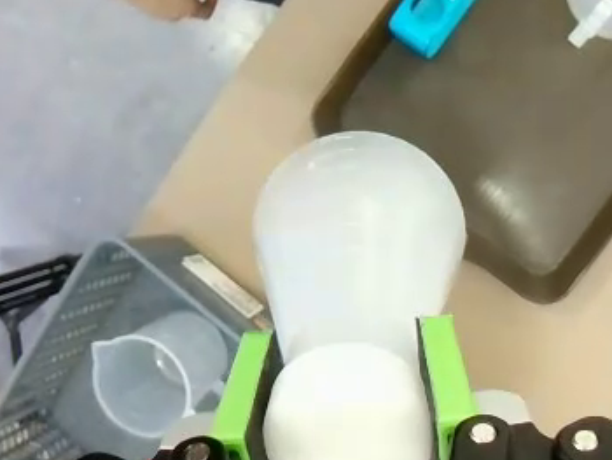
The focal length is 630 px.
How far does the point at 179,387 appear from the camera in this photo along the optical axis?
63.7 centimetres

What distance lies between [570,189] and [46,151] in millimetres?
1497

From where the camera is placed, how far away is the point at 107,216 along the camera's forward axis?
1.65 meters

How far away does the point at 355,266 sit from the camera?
0.561 feet

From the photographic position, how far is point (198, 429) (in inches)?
5.00

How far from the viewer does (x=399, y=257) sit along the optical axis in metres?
0.18

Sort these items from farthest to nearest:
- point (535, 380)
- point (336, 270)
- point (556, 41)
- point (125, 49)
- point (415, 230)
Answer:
point (125, 49), point (535, 380), point (556, 41), point (415, 230), point (336, 270)

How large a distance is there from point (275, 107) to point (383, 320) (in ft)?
1.56

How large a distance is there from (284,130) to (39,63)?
133.3 cm

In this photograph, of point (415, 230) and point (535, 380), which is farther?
point (535, 380)

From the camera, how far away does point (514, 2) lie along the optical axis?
539 millimetres

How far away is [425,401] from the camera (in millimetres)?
127

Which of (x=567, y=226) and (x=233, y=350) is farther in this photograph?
(x=233, y=350)

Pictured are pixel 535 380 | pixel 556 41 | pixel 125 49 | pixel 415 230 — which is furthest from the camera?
pixel 125 49

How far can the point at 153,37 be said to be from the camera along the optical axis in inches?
61.85

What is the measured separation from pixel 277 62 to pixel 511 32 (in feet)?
0.74

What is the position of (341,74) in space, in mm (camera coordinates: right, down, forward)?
(33, -139, 557)

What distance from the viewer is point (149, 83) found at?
5.199ft

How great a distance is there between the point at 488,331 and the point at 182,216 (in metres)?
0.32

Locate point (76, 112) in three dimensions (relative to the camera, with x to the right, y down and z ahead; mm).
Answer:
(-629, -316, 1639)

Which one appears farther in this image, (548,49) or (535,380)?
(535,380)

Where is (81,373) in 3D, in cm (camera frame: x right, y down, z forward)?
(-25.1, 16.4, 67.4)

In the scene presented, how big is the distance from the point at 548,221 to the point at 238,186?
0.30 m
